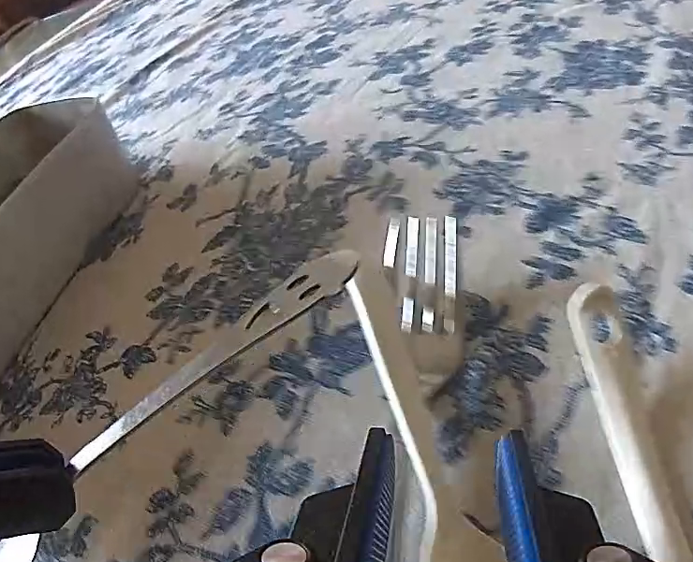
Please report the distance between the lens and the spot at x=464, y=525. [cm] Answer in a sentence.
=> In this image, the depth of the spot at x=464, y=525 is roughly 13.6 cm.
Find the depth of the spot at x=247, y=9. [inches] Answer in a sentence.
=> The z-distance from the camera to the spot at x=247, y=9 is 18.8 in.
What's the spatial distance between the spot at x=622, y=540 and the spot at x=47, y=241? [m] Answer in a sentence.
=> The spot at x=622, y=540 and the spot at x=47, y=241 are 0.256 m apart.
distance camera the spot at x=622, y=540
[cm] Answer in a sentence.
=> Along the camera's viewing axis, the spot at x=622, y=540 is 12.0 cm out.
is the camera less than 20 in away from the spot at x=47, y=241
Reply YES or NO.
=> YES.
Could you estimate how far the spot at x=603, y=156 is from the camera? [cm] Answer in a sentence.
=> The spot at x=603, y=156 sits 22.0 cm from the camera.
